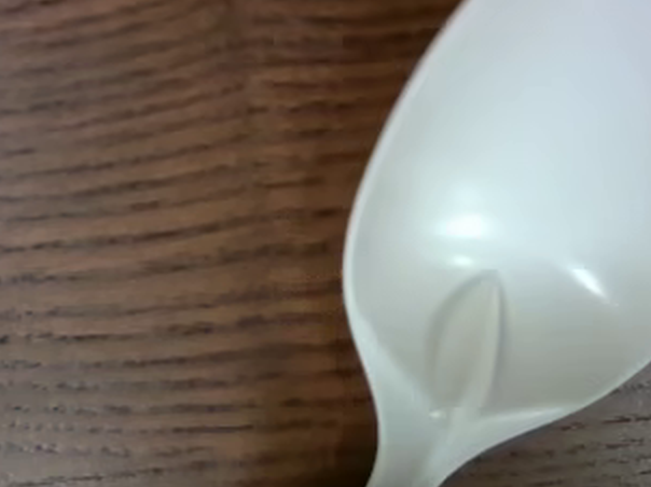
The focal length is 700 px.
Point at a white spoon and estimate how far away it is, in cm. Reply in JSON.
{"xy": [593, 128], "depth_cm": 7.2}
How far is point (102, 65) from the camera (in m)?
0.076
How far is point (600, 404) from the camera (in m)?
0.092
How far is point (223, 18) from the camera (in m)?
0.074
